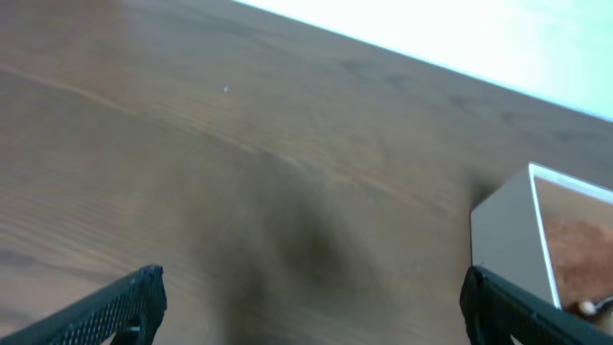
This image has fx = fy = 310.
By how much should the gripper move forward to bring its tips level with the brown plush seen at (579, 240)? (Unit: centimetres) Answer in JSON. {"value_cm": 16.0}
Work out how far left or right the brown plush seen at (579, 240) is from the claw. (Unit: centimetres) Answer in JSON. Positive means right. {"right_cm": 25.2}
